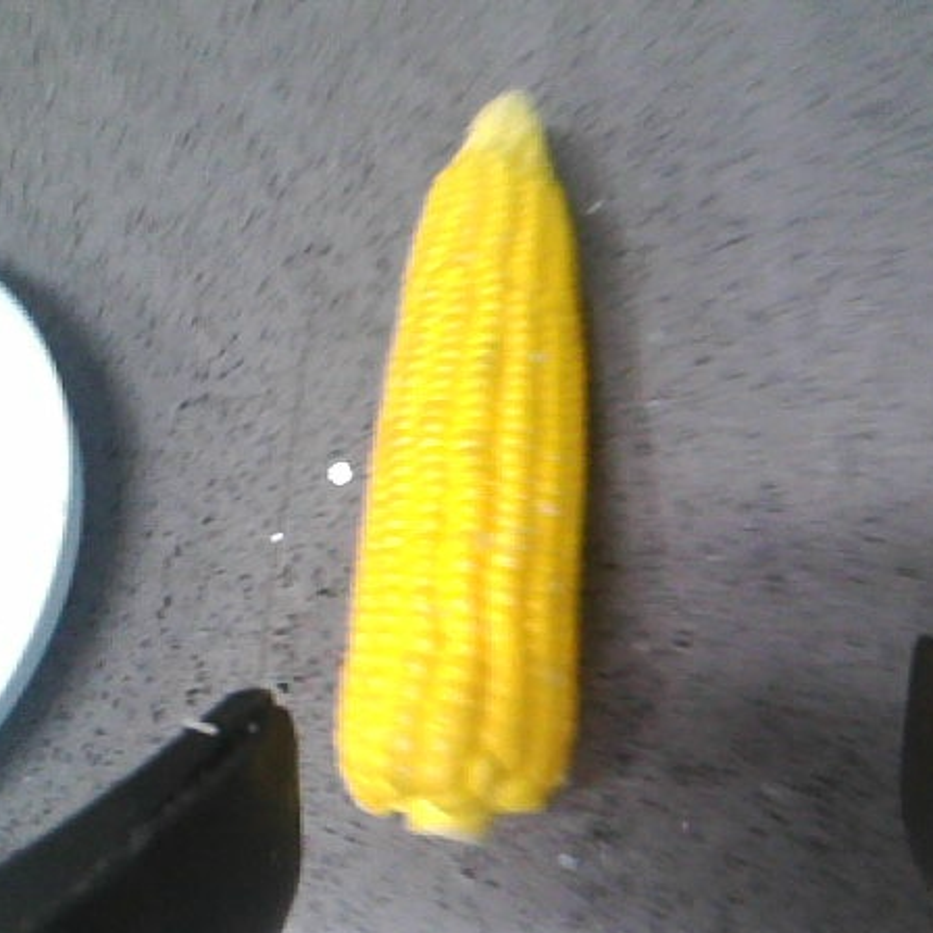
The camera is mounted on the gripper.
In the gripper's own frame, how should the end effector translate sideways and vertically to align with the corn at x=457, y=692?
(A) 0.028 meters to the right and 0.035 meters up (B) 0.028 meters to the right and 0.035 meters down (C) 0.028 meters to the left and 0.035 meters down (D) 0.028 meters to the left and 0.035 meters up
(C)
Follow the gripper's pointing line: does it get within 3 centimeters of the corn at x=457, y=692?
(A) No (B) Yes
(A)
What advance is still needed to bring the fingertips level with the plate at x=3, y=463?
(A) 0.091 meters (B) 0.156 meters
(B)
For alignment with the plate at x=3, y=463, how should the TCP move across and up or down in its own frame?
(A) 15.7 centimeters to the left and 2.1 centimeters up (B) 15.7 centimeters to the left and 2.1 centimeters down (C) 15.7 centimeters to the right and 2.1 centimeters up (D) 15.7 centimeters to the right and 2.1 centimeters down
(B)
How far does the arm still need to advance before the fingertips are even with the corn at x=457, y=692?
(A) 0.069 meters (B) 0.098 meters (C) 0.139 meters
(A)
